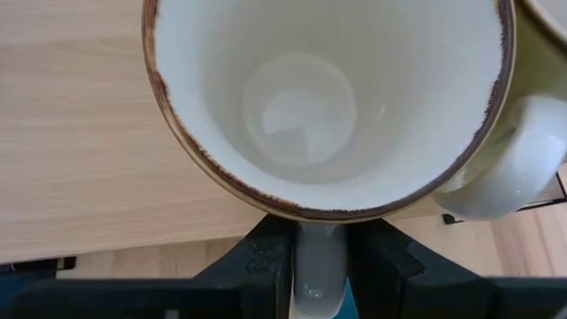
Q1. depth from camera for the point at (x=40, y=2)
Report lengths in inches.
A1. About 9.4in.

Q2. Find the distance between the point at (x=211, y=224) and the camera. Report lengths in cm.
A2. Estimated at 19.1cm.

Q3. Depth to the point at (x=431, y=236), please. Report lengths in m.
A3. Maybe 0.325m.

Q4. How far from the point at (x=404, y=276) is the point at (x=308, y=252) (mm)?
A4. That's roughly 34mm.

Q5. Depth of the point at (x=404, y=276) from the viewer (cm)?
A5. Around 6.0cm.

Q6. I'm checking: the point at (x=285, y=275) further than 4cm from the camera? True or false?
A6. true

